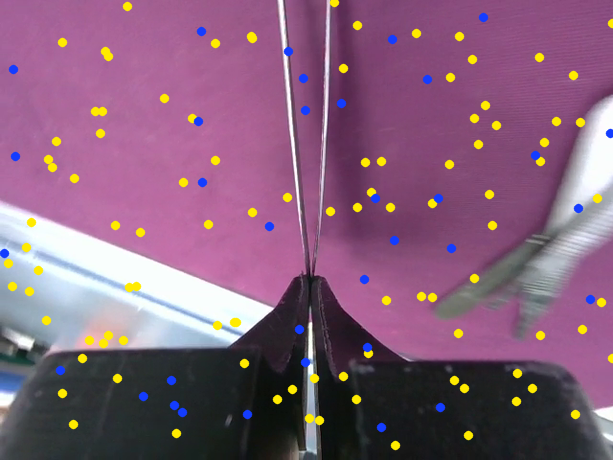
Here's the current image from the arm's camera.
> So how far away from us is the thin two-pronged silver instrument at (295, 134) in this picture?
11.8 centimetres.
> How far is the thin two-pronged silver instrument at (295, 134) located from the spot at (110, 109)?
7.4 centimetres.
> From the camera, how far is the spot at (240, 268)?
20.7 centimetres.
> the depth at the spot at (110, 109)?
13.8 centimetres.
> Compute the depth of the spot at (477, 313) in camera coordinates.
17.0 centimetres.
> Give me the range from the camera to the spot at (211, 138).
13.4 centimetres.
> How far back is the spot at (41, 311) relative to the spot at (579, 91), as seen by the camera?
38.4 centimetres.
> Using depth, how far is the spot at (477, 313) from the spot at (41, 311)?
51.7 centimetres.
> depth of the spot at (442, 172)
11.5 centimetres.
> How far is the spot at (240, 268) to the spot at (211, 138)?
9.0 centimetres.
